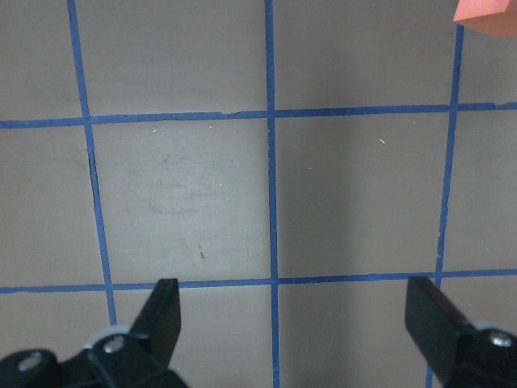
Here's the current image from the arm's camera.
How far must the arm move sideways so the gripper is aligned with the orange cube (centimeters)?
Should be 16.9 centimetres to the right.
Is the orange cube higher or lower than the gripper's aim point in the wrist camera, and by what distance (centimeters)?
Estimate: 14.9 centimetres up.
Does the TCP fall short of the orange cube after 40 centimetres along its heading? Write 1 for yes and 0 for no.
0
